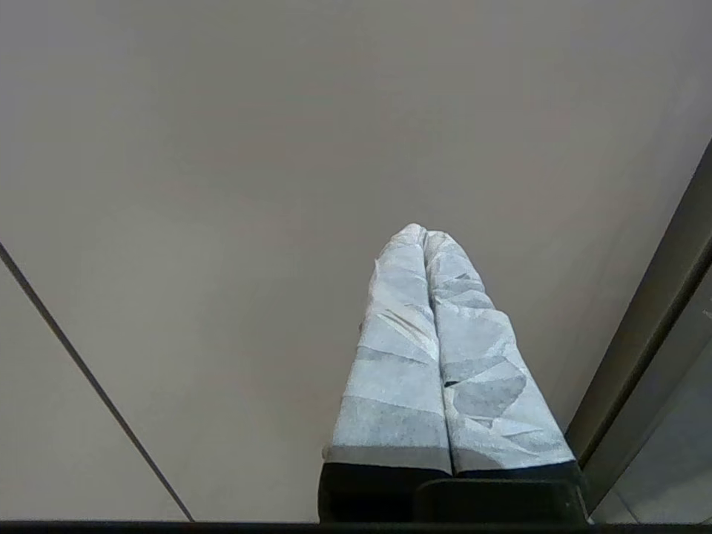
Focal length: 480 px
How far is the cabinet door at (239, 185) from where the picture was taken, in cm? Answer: 28.1 centimetres.
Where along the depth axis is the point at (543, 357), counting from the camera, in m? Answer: 0.556 metres.
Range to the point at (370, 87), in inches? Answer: 10.5 inches.
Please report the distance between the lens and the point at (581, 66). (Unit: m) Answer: 0.298 metres.
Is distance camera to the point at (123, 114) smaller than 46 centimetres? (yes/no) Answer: Yes.
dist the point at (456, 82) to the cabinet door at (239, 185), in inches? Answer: 5.5 inches.
